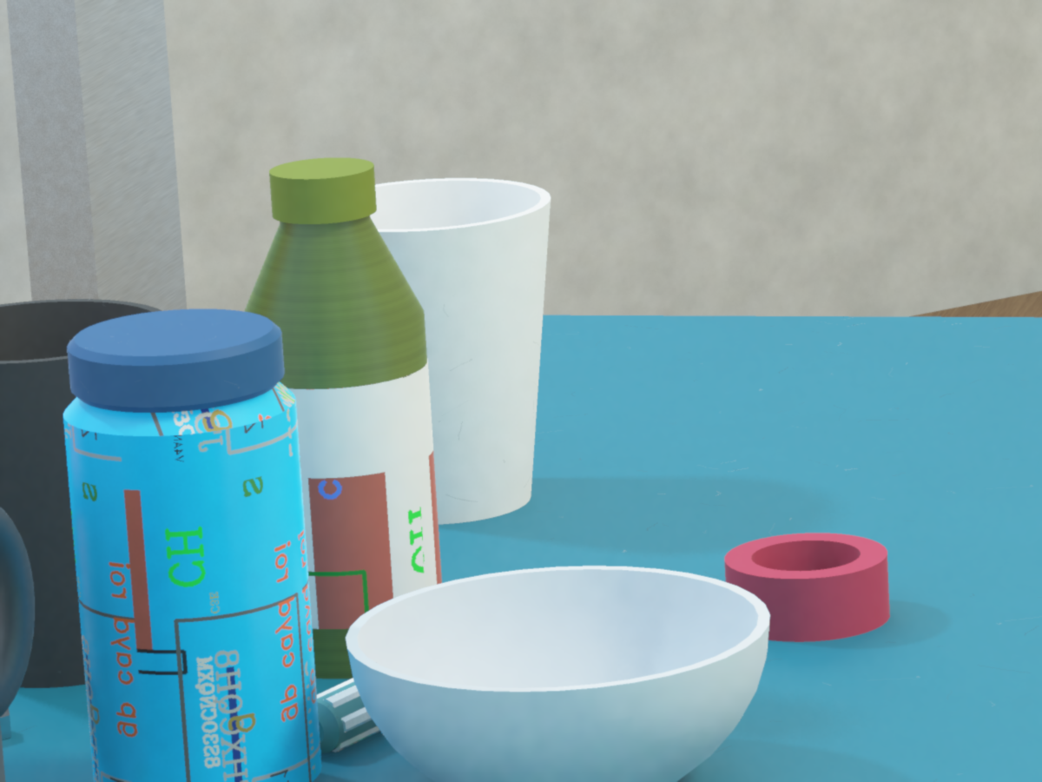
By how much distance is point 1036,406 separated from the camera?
165.0 centimetres

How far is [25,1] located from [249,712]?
2367 mm

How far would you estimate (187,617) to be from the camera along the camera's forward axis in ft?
4.122

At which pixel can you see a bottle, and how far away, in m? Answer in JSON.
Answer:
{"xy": [351, 397], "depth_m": 1.375}

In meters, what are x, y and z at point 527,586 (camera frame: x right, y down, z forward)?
(0.002, 0.054, 1.332)

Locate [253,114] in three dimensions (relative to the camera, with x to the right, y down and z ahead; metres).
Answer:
(-0.232, -0.240, 4.214)

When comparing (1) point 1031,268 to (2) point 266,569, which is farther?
(1) point 1031,268

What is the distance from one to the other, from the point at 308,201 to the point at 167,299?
95.12 inches

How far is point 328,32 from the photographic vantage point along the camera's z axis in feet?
13.895

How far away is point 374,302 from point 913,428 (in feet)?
1.017

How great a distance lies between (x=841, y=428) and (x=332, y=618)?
0.299m

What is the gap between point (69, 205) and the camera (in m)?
3.618

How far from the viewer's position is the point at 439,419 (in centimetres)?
153.6

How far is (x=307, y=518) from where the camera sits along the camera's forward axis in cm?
138.5

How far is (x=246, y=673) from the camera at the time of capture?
1.264 m

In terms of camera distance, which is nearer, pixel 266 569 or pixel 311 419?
pixel 266 569

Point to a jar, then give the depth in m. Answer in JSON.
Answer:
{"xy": [191, 551], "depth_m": 1.252}

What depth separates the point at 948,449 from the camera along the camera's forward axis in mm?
1602

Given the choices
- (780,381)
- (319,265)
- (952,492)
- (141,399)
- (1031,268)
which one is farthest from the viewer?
(1031,268)
